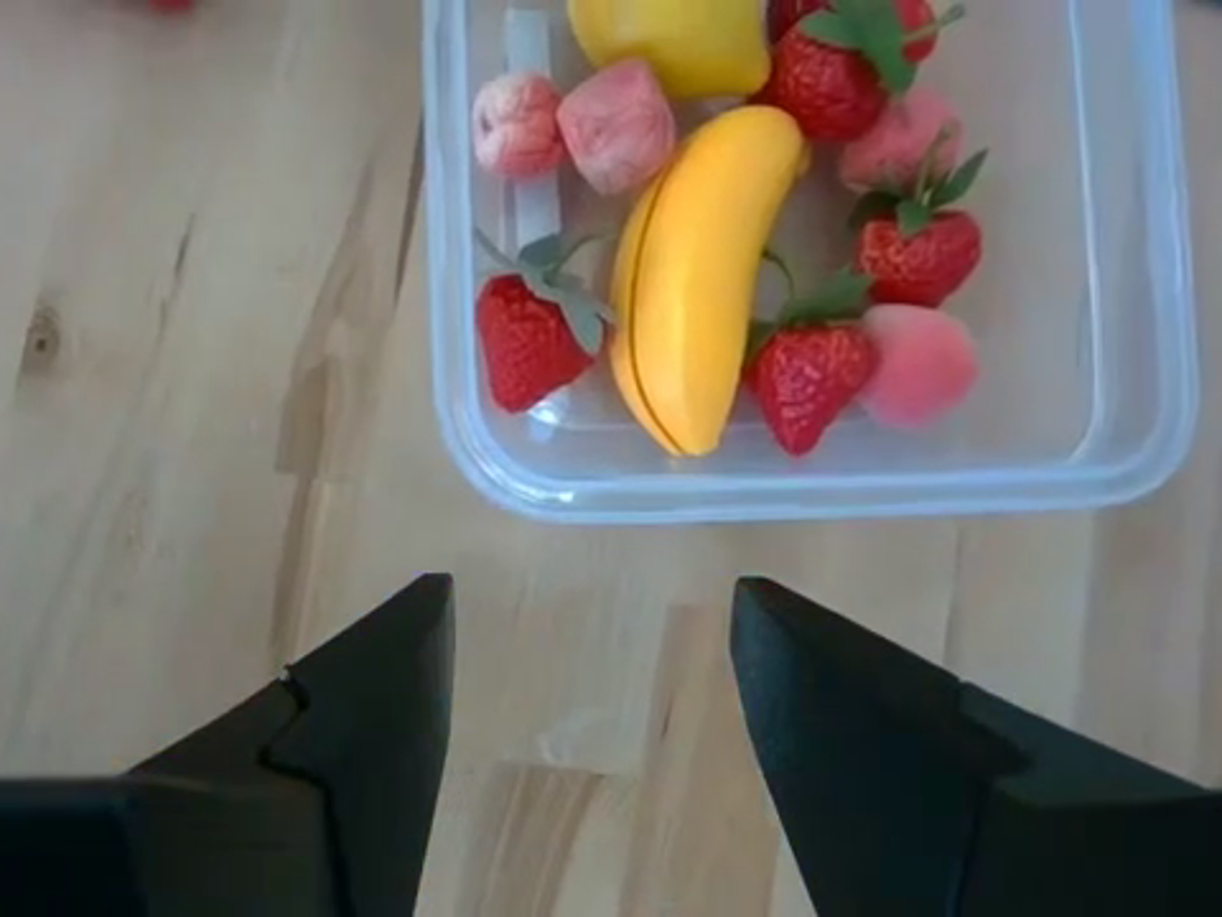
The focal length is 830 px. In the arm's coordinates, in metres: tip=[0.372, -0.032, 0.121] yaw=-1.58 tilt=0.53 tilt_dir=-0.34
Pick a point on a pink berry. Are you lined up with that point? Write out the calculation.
Pink berry: pixel (518, 100)
Spot straight below the gripper: (482, 599)
Gap right in the picture ≈ 0.003 m
Gap up in the picture ≈ 0.122 m
Picture right, in the arm's axes = (cos(yaw), sin(yaw)) = (cos(-1.58), sin(-1.58)) = (-0.009, -1.000)
Picture up, in the arm's axes = (-sin(yaw), cos(yaw)) = (1.000, -0.009)
Move = gap right * picture right + gap up * picture up = 0.003 * (-0.009, -1.000) + 0.122 * (1.000, -0.009) = (0.122, -0.004) m
Goal = tip + move = (0.372, -0.032) + (0.122, -0.004) = (0.494, -0.036) m
Length of the move = sqrt(0.122^2 + (-0.004)^2) = 0.122 m
Lined up (within 0.02 m)? 0.122 >= 0.02, so no
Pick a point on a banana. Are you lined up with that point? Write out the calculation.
Banana: pixel (698, 227)
Spot straight below the gripper: (482, 599)
Gap right in the picture ≈ 0.047 m
Gap up in the picture ≈ 0.089 m
Picture right, in the arm's axes = (cos(yaw), sin(yaw)) = (cos(-1.58), sin(-1.58)) = (-0.009, -1.000)
Picture up, in the arm's axes = (-sin(yaw), cos(yaw)) = (1.000, -0.009)
Move = gap right * picture right + gap up * picture up = 0.047 * (-0.009, -1.000) + 0.089 * (1.000, -0.009) = (0.089, -0.048) m
Goal = tip + move = (0.372, -0.032) + (0.089, -0.048) = (0.461, -0.080) m
Length of the move = sqrt(0.089^2 + (-0.048)^2) = 0.101 m
Lined up (within 0.02 m)? 0.101 >= 0.02, so no
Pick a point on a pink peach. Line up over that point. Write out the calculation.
Pink peach: pixel (925, 380)
Spot straight below the gripper: (482, 599)
Gap right in the picture ≈ 0.111 m
Gap up in the picture ≈ 0.056 m
Picture right, in the arm's axes = (cos(yaw), sin(yaw)) = (cos(-1.58), sin(-1.58)) = (-0.009, -1.000)
Picture up, in the arm's axes = (-sin(yaw), cos(yaw)) = (1.000, -0.009)
Move = gap right * picture right + gap up * picture up = 0.111 * (-0.009, -1.000) + 0.056 * (1.000, -0.009) = (0.055, -0.112) m
Goal = tip + move = (0.372, -0.032) + (0.055, -0.112) = (0.427, -0.144) m
Length of the move = sqrt(0.055^2 + (-0.112)^2) = 0.125 m
Already lined up (within 0.02 m)? 0.125 >= 0.02, so no
